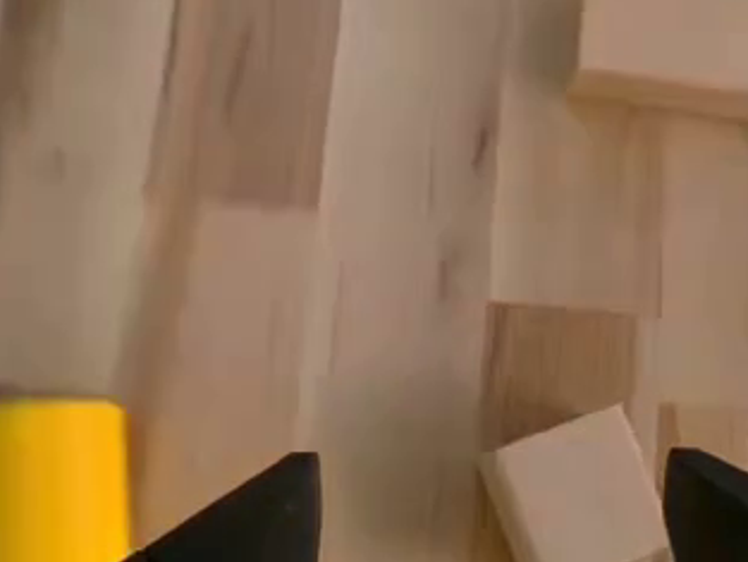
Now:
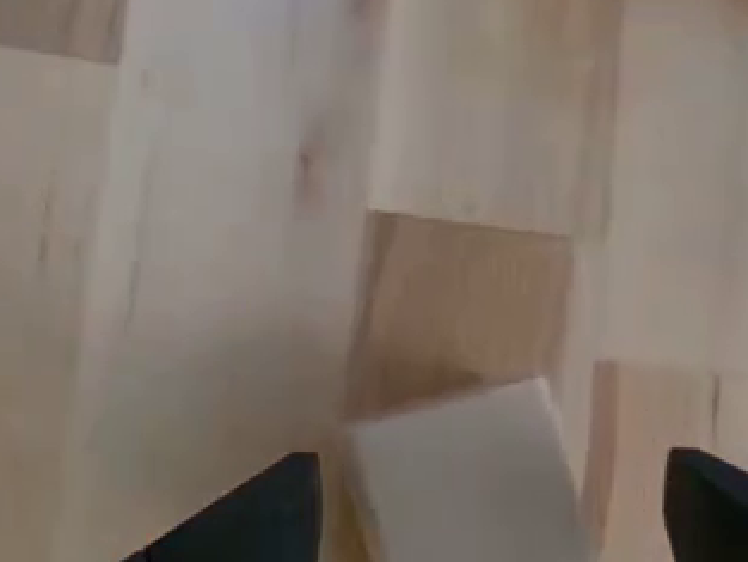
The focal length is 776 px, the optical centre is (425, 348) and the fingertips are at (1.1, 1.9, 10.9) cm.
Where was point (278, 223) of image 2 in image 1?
[427, 312]
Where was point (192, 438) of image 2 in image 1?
[374, 465]
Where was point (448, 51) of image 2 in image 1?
[539, 189]
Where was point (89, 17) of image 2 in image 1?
[300, 177]
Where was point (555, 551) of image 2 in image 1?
[637, 527]
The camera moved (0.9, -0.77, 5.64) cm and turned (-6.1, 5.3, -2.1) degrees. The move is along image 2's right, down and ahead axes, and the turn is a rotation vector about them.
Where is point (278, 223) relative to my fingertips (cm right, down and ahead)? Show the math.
Same point in image 1: (427, 312)
Lens distortion: small
Corrected for the turn = (427, 312) rotated by (6.1, -5.3, 2.1) degrees = (357, 227)
Disparity in x = 357 − 278 = 79 px
Pixels from centre = 357 − 425 = -68 px
Depth = (focal length × move right − pixels from centre × move ahead) / disparity = (776 × 0.9 − (-68) × 5.64) / 79 = (698.4 − (-383.52)) / 79 = 1081.92 / 79 = 13.7 cm
Right of the camera = (x − centre x) × depth / focal length = (278 − 425) × 13.7 / 776 = -2.6 cm
Down from the camera = (y − centre y) × depth / focal length = (223 − 348) × 13.7 / 776 = -2.2 cm
From the fingertips = (right, down, depth) − fingertips = (-2.6, -2.2, 13.7) − (1.1, 1.9, 10.9) = (-3.7, -4.1, 2.8) cm
Between the fingers? no
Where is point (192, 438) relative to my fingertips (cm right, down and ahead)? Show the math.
Same point in image 1: (374, 465)
Lens distortion: small
Corrected for the turn = (374, 465) rotated by (6.1, -5.3, 2.1) degrees = (299, 379)
Disparity in x = 299 − 192 = 107 px
Pixels from centre = 299 − 425 = -126 px
Depth = (focal length × move right − pixels from centre × move ahead) / disparity = (776 × 0.9 − (-126) × 5.64) / 107 = (698.4 − (-710.64)) / 107 = 1409.04 / 107 = 13.2 cm
Right of the camera = (x − centre x) × depth / focal length = (192 − 425) × 13.2 / 776 = -4.0 cm
Down from the camera = (y − centre y) × depth / focal length = (438 − 348) × 13.2 / 776 = 1.5 cm
From the fingertips = (right, down, depth) − fingertips = (-4.0, 1.5, 13.2) − (1.1, 1.9, 10.9) = (-5.1, -0.4, 2.3) cm
Between the fingers? no
